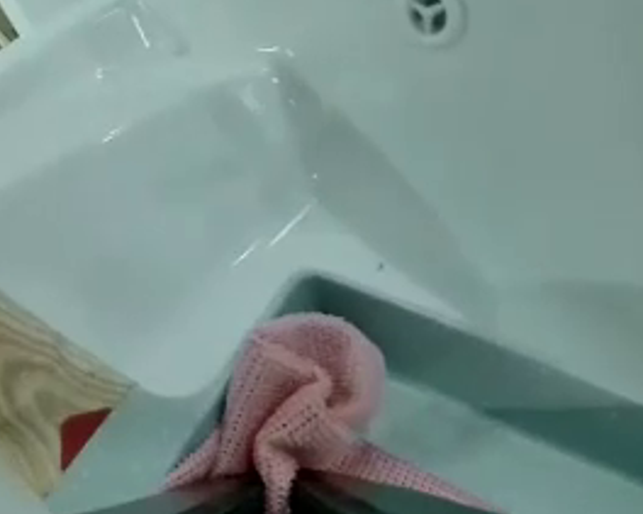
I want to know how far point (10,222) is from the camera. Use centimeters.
13.7 cm.
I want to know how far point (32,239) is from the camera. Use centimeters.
14.4 cm.
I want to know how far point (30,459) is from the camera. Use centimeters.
6.9 cm.
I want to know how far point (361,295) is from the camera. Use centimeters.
11.7 cm.
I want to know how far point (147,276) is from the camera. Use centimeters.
18.2 cm.
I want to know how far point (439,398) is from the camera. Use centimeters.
12.6 cm.
